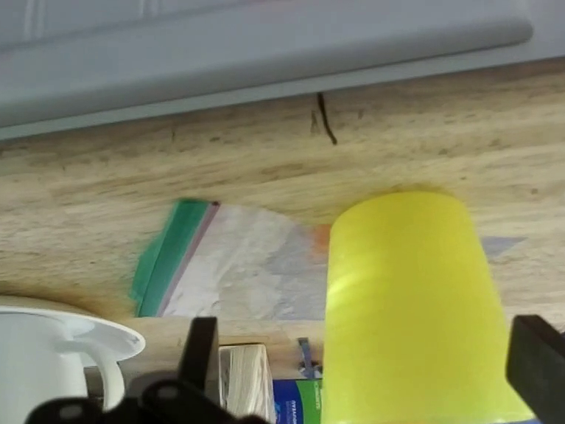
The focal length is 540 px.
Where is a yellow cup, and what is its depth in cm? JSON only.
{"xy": [414, 316], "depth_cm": 18.4}
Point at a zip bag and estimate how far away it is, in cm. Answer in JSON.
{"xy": [253, 259], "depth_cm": 27.2}
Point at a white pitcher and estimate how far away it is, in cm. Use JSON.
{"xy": [2, 376], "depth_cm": 29.9}
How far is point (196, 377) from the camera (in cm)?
12.5
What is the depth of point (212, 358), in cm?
13.3
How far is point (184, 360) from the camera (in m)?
0.13
